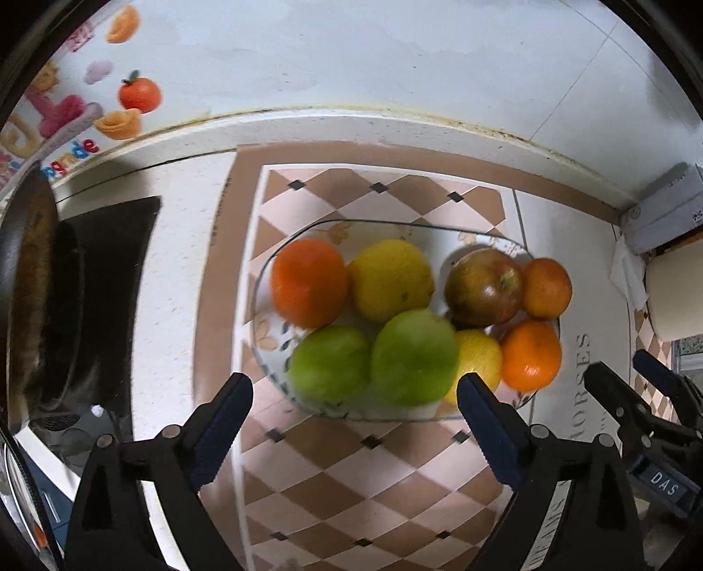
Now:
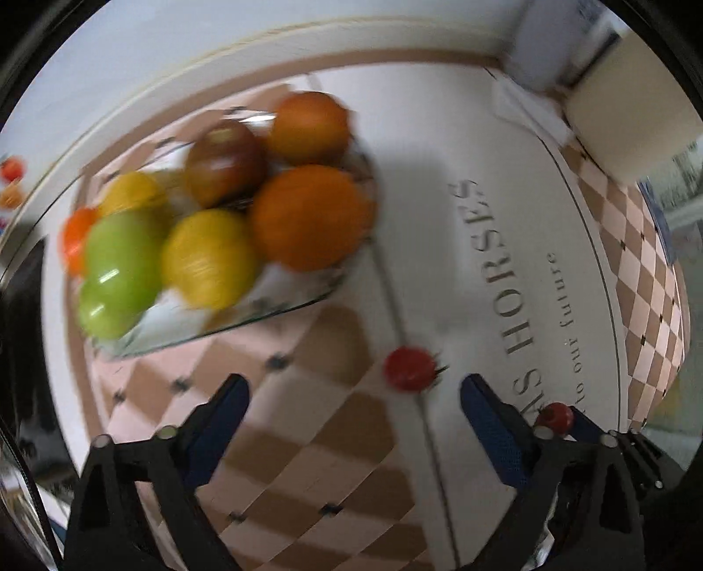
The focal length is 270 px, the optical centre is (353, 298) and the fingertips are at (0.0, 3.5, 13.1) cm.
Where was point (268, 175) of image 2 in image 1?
[512, 315]
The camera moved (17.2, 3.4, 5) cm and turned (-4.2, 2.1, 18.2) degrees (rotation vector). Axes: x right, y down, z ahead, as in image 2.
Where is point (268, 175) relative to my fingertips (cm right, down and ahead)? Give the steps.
In image 1: (512, 315)
Lens distortion: too large to triangulate
Depth by eye ≈ 14.5 cm
Right of the camera ≈ -5.1 cm
Down from the camera ≈ -7.4 cm
Offset = (right, down, depth) - fingertips = (-5.1, -7.4, 14.5) - (0.0, 3.5, 13.1) = (-5.1, -10.9, 1.4) cm
If I closed now, would that point be between the fingertips? no
